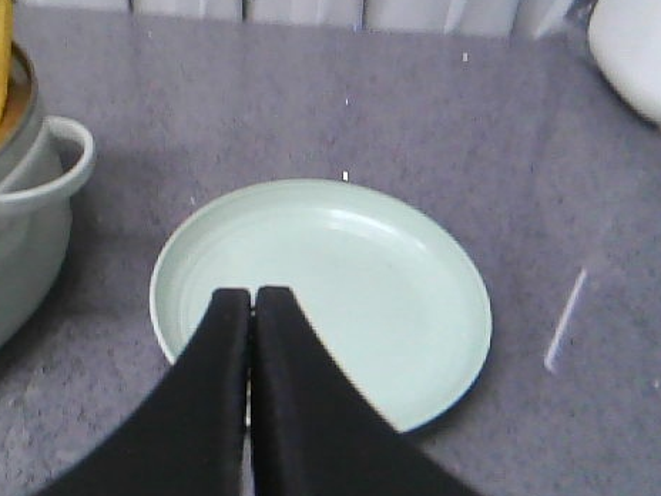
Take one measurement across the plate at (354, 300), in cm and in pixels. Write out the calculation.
True size ≈ 19.5 cm
Opposite edges: (167, 244), (489, 341)
Size in pixels = sqrt((489 - 167)^2 + (341 - 244)^2) = 336 px
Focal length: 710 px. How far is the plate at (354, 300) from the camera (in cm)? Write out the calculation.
Distance from the camera = focal length * true size / size in pixels = 710 * 19.5 / 336 = 41.2 cm
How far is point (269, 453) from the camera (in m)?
0.08
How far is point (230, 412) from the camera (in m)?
0.08
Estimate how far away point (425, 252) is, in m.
0.45
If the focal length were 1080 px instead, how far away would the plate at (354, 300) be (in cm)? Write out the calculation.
Distance from the camera = focal length * true size / size in pixels = 1080 * 19.5 / 336 = 62.7 cm
